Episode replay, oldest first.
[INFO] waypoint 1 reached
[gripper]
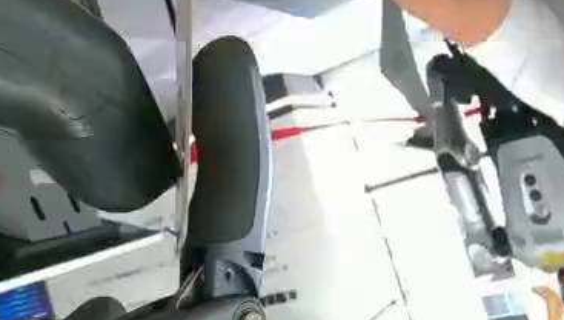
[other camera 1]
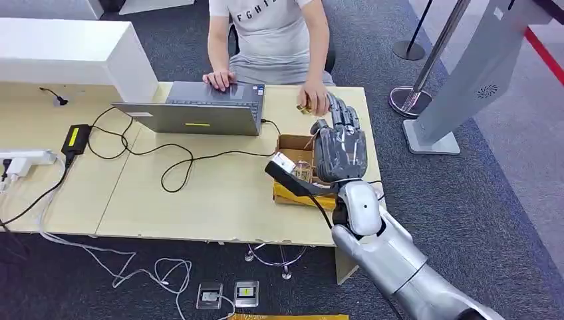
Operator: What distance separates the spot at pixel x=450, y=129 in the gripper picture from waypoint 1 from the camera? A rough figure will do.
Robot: 2.1 m
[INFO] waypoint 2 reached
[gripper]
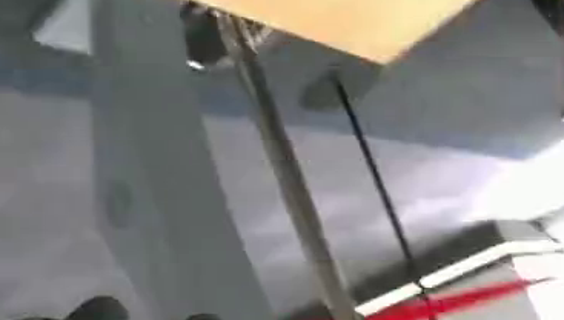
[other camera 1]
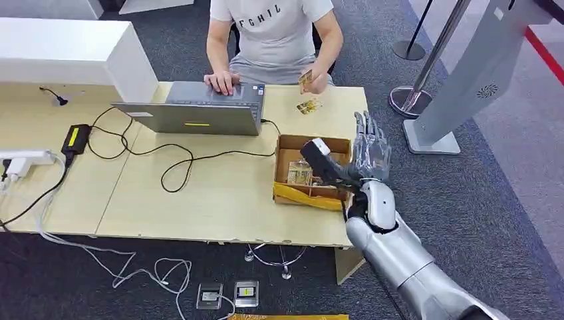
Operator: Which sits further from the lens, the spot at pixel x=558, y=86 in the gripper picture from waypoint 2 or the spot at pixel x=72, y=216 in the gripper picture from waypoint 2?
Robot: The spot at pixel x=558, y=86 in the gripper picture from waypoint 2
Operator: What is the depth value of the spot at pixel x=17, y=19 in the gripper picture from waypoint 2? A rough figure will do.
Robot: 1.5 m
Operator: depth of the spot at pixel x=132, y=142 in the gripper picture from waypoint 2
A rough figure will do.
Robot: 1.3 m
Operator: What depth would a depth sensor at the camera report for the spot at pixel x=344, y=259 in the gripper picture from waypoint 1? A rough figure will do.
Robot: 5.7 m
